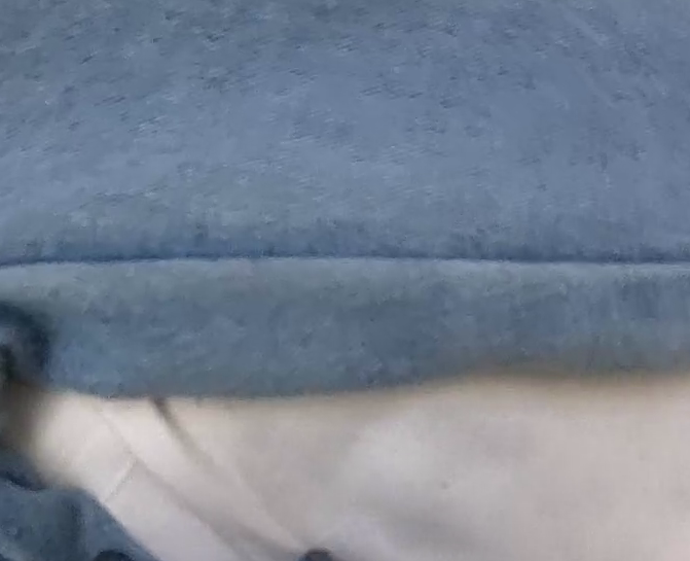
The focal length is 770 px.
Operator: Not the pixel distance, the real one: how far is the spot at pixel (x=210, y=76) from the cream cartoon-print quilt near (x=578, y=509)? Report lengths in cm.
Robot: The direct distance between the spot at pixel (x=210, y=76) and the cream cartoon-print quilt near (x=578, y=509) works out to 10 centimeters.
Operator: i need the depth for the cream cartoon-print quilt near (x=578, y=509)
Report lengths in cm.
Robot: The picture puts the cream cartoon-print quilt near (x=578, y=509) at a depth of 13 centimeters.
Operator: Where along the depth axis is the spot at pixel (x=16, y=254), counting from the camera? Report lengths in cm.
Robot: From where the picture was taken, the spot at pixel (x=16, y=254) is about 12 centimeters away.
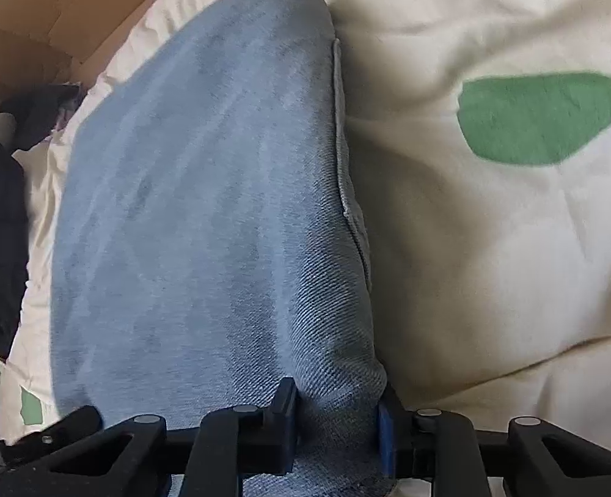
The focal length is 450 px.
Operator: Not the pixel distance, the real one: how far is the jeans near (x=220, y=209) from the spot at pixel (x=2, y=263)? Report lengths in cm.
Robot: The direct distance between the jeans near (x=220, y=209) and the spot at pixel (x=2, y=263) works out to 48 centimeters.
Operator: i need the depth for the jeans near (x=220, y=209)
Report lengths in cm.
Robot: The picture puts the jeans near (x=220, y=209) at a depth of 17 centimeters.
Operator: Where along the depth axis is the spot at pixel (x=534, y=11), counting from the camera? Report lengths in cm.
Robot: From where the picture was taken, the spot at pixel (x=534, y=11) is about 16 centimeters away.
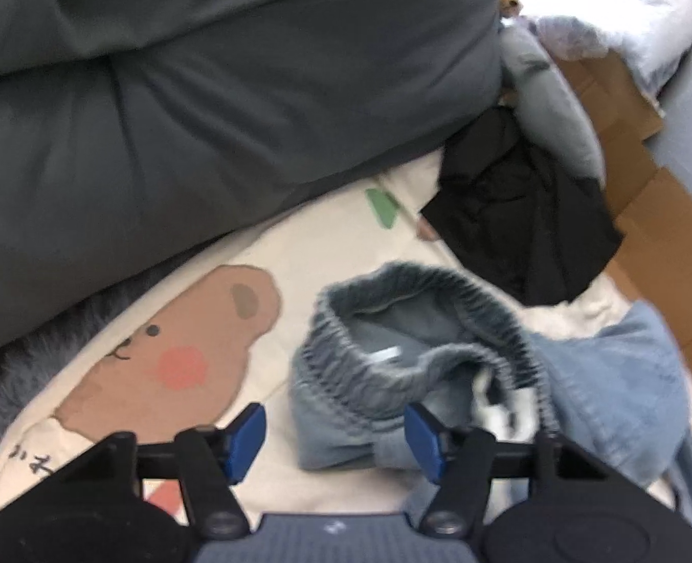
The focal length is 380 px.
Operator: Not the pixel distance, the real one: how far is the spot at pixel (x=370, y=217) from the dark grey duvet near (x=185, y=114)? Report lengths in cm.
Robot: The direct distance between the spot at pixel (x=370, y=217) and the dark grey duvet near (x=185, y=114) works out to 22 centimeters.
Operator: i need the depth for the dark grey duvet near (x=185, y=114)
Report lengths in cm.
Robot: The picture puts the dark grey duvet near (x=185, y=114) at a depth of 21 centimeters.
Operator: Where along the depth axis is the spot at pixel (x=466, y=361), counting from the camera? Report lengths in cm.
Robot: From where the picture was taken, the spot at pixel (x=466, y=361) is about 23 centimeters away.
